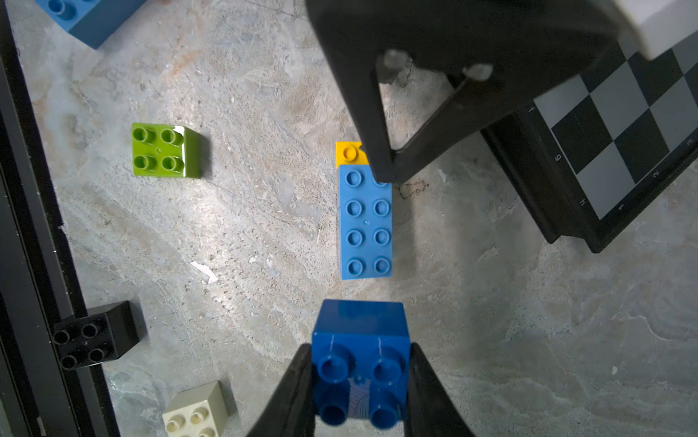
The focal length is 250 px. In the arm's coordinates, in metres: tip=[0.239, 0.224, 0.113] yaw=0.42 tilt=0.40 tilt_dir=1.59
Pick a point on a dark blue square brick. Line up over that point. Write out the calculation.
Dark blue square brick: at (360, 363)
Where the gripper would land: (357, 356)
Offset right in the picture ≈ -0.002 m
Offset up in the picture ≈ 0.010 m, ignoring height (the point only appears below the landing spot because of the viewpoint)
Picture right, in the arm's axes = (cos(yaw), sin(yaw)) = (cos(0.42), sin(0.42)) = (0.913, 0.408)
Picture up, in the arm's axes = (-sin(yaw), cos(yaw)) = (-0.408, 0.913)
Move = offset right * picture right + offset up * picture up = -0.002 * (0.913, 0.408) + 0.010 * (-0.408, 0.913) = (-0.006, 0.008) m
New position = tip + move = (0.239, 0.224) + (-0.006, 0.008) = (0.233, 0.232) m
Length of the move = sqrt((-0.006)^2 + 0.008^2) = 0.010 m
Lined up before the move (within 0.02 m)? 0.010 < 0.02, so yes
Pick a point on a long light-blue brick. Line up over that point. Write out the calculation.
Long light-blue brick: at (364, 223)
Where the gripper would land: (357, 356)
Offset right in the picture ≈ 0.012 m
Offset up in the picture ≈ 0.043 m
Picture right, in the arm's axes = (cos(yaw), sin(yaw)) = (cos(0.42), sin(0.42)) = (0.913, 0.408)
Picture up, in the arm's axes = (-sin(yaw), cos(yaw)) = (-0.408, 0.913)
Move = offset right * picture right + offset up * picture up = 0.012 * (0.913, 0.408) + 0.043 * (-0.408, 0.913) = (-0.007, 0.044) m
New position = tip + move = (0.239, 0.224) + (-0.007, 0.044) = (0.232, 0.268) m
Length of the move = sqrt((-0.007)^2 + 0.044^2) = 0.045 m
Lined up before the move (within 0.02 m)? 0.045 >= 0.02, so no
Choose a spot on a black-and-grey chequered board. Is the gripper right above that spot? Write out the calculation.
Black-and-grey chequered board: at (623, 132)
Where the gripper would land: (357, 356)
Offset right in the picture ≈ 0.221 m
Offset up in the picture ≈ 0.103 m
Picture right, in the arm's axes = (cos(yaw), sin(yaw)) = (cos(0.42), sin(0.42)) = (0.913, 0.408)
Picture up, in the arm's axes = (-sin(yaw), cos(yaw)) = (-0.408, 0.913)
Move = offset right * picture right + offset up * picture up = 0.221 * (0.913, 0.408) + 0.103 * (-0.408, 0.913) = (0.160, 0.184) m
New position = tip + move = (0.239, 0.224) + (0.160, 0.184) = (0.399, 0.408) m
Length of the move = sqrt(0.160^2 + 0.184^2) = 0.244 m
Lined up (within 0.02 m)? 0.244 >= 0.02, so no
